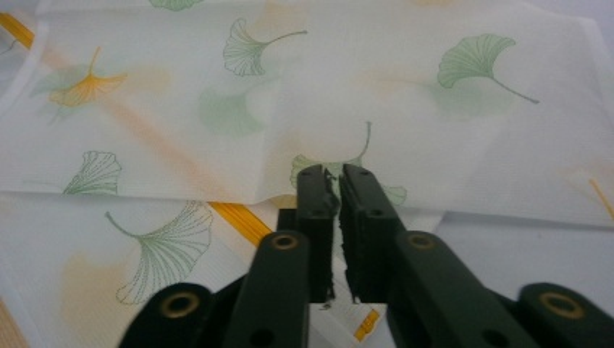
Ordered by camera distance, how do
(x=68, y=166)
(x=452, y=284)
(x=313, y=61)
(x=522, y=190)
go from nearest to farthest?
1. (x=452, y=284)
2. (x=522, y=190)
3. (x=68, y=166)
4. (x=313, y=61)

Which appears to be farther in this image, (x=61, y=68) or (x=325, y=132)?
(x=61, y=68)

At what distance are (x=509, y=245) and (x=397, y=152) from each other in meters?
0.067

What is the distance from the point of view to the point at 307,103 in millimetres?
196

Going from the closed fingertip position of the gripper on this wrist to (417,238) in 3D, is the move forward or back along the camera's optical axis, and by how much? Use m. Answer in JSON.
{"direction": "back", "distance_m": 0.046}

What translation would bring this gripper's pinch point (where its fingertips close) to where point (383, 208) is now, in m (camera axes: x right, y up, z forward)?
(0.009, -0.001, -0.041)

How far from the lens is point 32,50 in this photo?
24.6 centimetres

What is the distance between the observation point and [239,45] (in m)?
0.232

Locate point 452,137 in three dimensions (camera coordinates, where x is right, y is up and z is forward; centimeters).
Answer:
(8.1, 2.0, 17.4)

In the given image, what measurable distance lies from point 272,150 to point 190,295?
0.419 feet

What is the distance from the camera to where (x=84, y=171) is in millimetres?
180

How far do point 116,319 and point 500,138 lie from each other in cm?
21.0

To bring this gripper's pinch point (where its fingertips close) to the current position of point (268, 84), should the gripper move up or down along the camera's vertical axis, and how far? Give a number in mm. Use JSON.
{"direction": "up", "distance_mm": 65}

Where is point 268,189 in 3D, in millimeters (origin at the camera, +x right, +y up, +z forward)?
(-20, -8, 163)

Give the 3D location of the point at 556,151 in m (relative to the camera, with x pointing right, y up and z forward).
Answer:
(0.133, 0.012, 0.166)

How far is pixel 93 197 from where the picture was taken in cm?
17.0

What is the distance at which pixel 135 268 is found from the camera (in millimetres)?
147

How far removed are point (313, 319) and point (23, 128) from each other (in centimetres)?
22.1

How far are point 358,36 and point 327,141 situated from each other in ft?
0.334

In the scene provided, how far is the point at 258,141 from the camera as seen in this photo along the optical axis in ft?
0.595

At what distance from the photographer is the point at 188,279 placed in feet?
0.465

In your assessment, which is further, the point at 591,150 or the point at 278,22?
the point at 278,22

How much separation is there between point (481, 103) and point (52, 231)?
24.7 centimetres

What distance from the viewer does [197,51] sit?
0.232m

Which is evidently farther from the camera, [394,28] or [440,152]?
[394,28]

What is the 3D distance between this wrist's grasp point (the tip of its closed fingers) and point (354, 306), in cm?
5.0

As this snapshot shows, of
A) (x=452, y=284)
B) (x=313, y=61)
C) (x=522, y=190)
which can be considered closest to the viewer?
(x=452, y=284)
